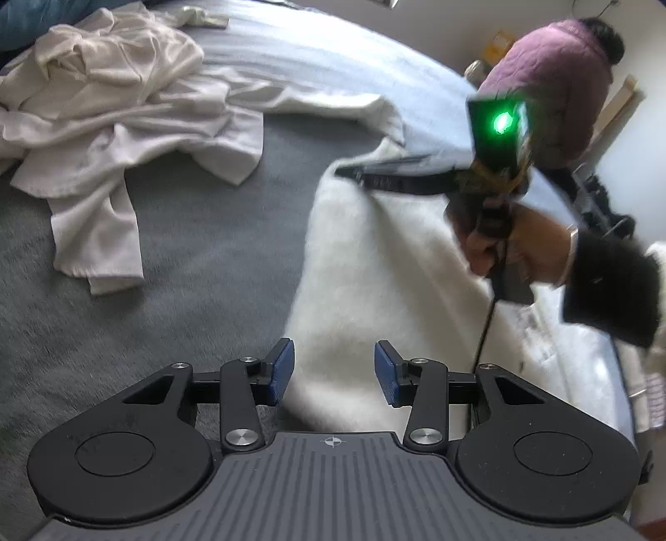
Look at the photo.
1. camera distance: the spot at 259,26 less than the spot at 493,376? Return JSON.
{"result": false}
2. Find the distance between the spot at 486,38 and the spot at 161,375. Measure in mm. Return JSON.
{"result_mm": 2393}
3. Who is nearer to the camera, the spot at 580,249 or the spot at 269,370? Return JSON.
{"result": "spot at 269,370"}
4. Estimate the true distance between the spot at 493,376 and the spot at 580,249. Measure in mm. Return JSON.
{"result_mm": 227}
5. Under 600mm from the camera, the spot at 236,102? Return JSON.
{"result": true}
6. Depth of the spot at 161,375 from the viewer? Measure in mm. Return JSON.
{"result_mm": 81}
7. How far does the camera sit from the spot at 486,38? Measure in mm. Return JSON.
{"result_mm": 1474}
